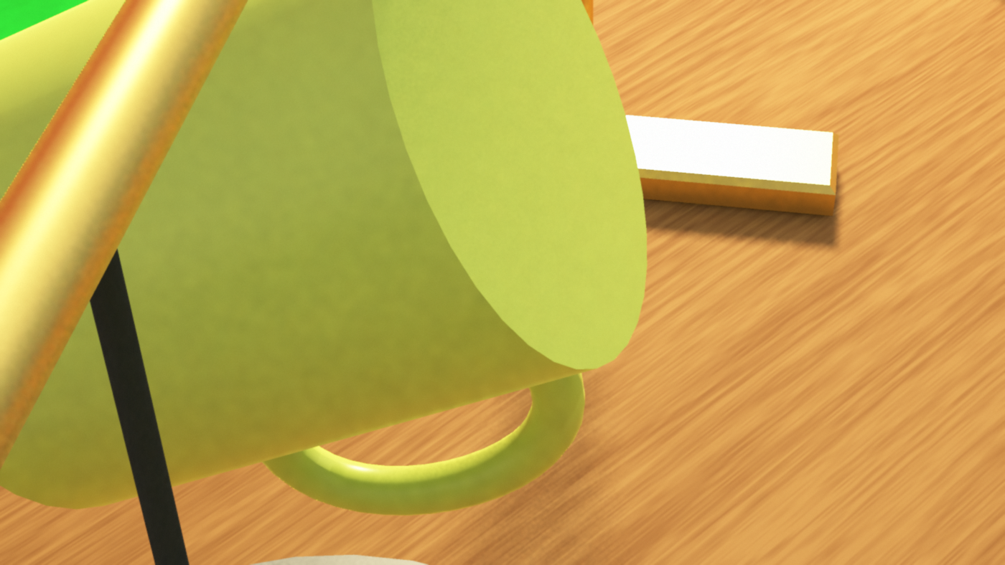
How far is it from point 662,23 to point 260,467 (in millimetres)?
236

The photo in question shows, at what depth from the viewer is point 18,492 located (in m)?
0.299

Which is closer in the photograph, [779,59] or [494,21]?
[494,21]

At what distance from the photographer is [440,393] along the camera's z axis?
0.269 meters

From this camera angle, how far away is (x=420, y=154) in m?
0.241

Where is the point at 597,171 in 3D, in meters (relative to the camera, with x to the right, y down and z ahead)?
(0.016, -0.019, 0.297)

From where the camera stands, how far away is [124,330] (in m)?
0.164

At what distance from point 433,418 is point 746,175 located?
0.126 meters

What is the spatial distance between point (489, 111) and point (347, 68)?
0.031m

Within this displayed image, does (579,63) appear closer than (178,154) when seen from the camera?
No

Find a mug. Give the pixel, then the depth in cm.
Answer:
(352, 248), 24.7 cm

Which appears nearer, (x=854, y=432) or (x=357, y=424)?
(x=357, y=424)

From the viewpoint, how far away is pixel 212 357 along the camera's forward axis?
0.265 m

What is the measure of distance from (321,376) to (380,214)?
0.034 metres

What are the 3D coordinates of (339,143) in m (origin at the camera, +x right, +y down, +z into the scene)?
(-0.023, -0.020, 0.242)

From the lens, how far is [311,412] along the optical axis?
274 mm

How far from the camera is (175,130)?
0.530 feet

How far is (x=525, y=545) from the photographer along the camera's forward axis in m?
0.425
